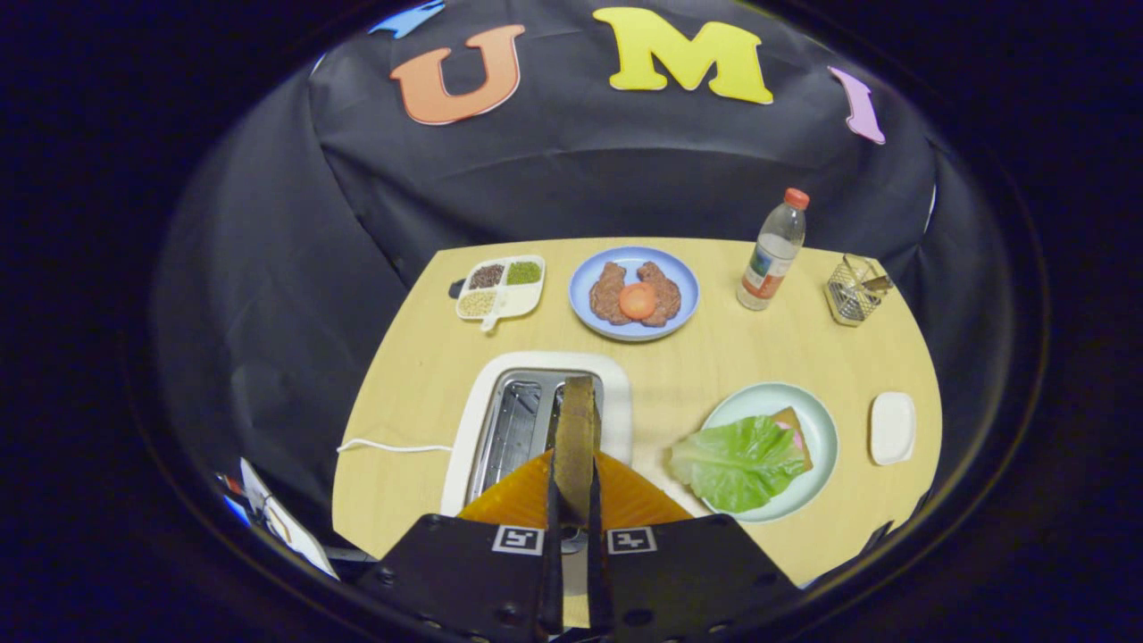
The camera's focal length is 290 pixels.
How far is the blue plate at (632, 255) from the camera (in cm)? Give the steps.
Physical span ≈ 21.1 cm
Edges: (569, 294), (698, 294)
Apparent span = 698 − 569 = 129 px
Distance from the camera = focal length × physical span ÷ apparent span = 290 × 21.1 ÷ 129 = 47.4 cm
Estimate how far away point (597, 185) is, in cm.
58.5
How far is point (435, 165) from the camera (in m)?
0.513
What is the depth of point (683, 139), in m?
0.464
